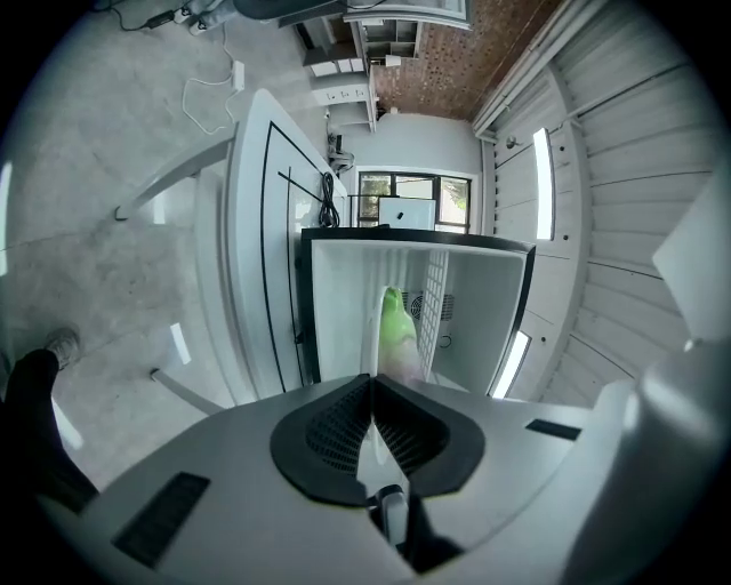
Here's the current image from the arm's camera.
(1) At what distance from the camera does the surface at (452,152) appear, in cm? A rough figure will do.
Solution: 249 centimeters
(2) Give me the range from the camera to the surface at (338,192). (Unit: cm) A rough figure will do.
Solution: 59 centimeters
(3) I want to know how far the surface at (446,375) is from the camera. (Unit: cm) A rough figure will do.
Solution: 47 centimeters
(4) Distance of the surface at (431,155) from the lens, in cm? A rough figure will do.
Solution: 254 centimeters
